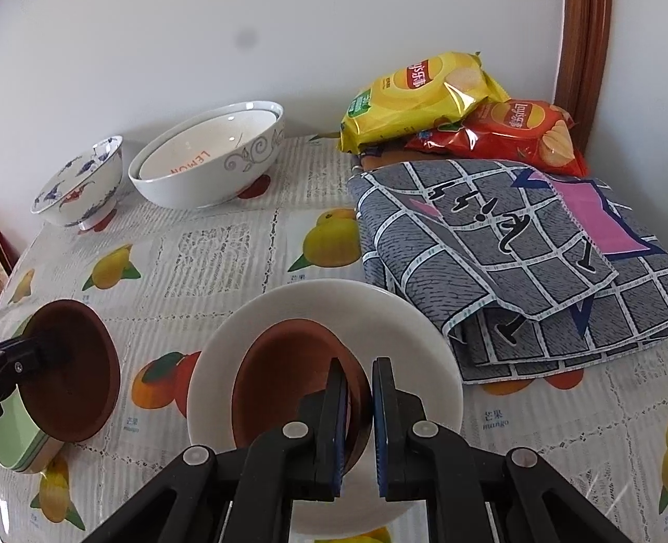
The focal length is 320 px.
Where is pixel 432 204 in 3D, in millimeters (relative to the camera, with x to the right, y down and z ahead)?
(74, -52, 232)

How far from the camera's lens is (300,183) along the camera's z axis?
0.344 meters

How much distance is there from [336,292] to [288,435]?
0.096 meters

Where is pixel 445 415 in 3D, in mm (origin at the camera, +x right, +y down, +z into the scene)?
(46, 60, 119)

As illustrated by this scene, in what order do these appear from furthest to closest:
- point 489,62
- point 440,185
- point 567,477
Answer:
point 489,62
point 440,185
point 567,477

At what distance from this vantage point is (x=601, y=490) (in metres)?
0.106

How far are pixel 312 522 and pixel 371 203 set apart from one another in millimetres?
192

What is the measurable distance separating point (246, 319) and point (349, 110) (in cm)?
26.9

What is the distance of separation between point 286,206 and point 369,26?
0.281 metres

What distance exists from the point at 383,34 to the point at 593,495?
52.3 centimetres

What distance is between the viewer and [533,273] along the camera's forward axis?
18.7 centimetres

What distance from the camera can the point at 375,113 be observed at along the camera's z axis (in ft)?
1.008

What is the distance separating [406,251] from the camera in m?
0.171

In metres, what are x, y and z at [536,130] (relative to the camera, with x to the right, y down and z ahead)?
(0.201, -0.147, 0.257)

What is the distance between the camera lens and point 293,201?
321 millimetres

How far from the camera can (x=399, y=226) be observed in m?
0.185

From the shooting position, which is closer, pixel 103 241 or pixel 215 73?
pixel 103 241

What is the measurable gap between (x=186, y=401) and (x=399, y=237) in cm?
17.7

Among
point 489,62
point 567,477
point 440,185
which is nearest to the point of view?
point 567,477

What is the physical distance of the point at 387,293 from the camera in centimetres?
15.4

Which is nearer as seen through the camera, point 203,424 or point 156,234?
point 203,424

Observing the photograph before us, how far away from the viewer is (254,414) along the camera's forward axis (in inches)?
5.02

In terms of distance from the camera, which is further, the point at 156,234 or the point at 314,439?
the point at 156,234
